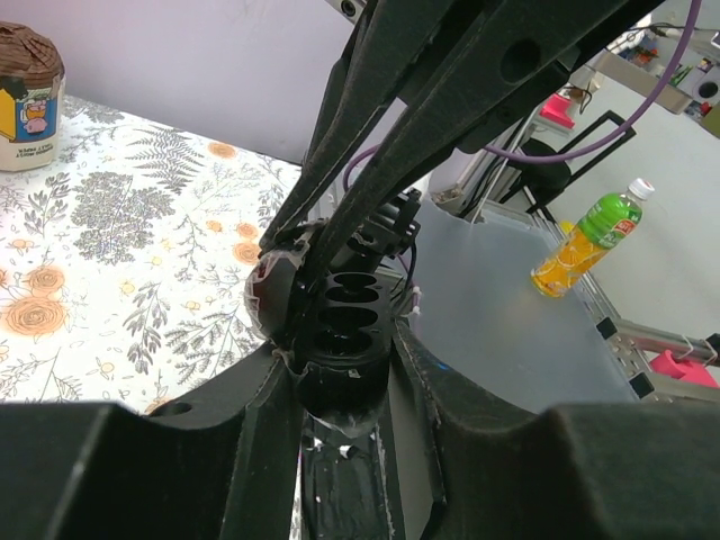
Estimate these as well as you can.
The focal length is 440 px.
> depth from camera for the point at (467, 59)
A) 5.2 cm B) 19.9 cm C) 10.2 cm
C
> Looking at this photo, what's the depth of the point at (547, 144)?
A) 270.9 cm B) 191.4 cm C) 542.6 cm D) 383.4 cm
B
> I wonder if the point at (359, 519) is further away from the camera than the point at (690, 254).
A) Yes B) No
B
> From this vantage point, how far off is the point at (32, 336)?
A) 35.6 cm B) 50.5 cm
A
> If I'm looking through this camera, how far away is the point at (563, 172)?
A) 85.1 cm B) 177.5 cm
B
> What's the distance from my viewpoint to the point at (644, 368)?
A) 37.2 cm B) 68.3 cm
B
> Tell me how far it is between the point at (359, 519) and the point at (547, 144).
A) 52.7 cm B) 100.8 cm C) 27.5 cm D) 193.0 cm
D
